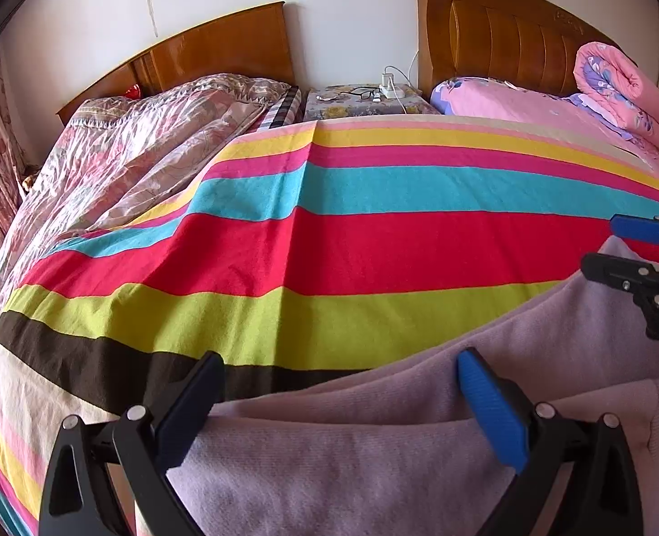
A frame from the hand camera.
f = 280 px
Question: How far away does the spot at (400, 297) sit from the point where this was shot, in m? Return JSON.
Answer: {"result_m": 0.152}

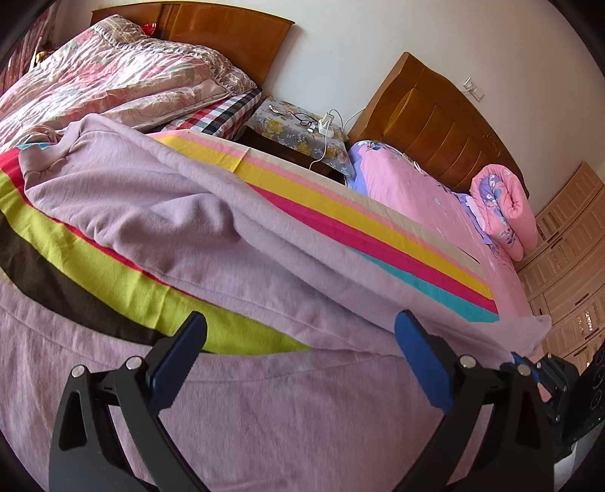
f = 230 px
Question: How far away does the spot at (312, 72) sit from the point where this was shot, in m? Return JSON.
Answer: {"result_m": 1.075}

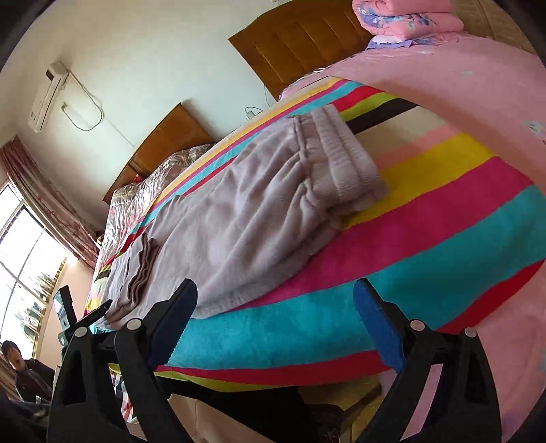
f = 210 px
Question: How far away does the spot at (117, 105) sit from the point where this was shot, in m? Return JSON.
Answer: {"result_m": 1.274}

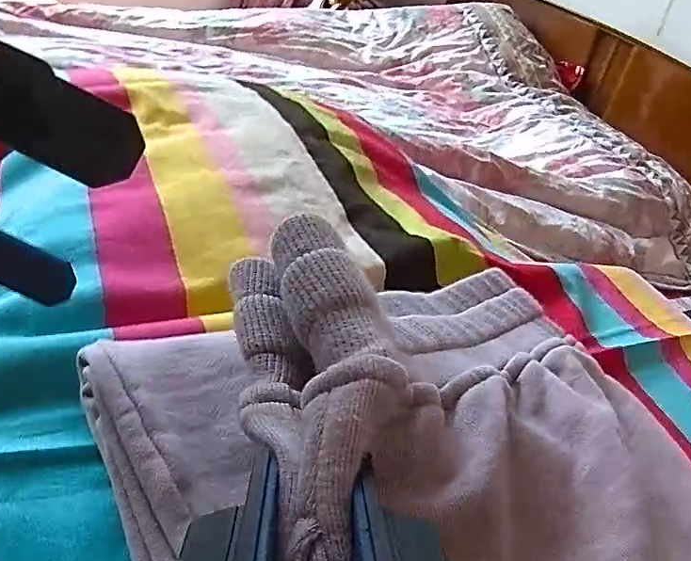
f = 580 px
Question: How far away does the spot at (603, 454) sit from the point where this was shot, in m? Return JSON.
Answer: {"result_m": 0.203}

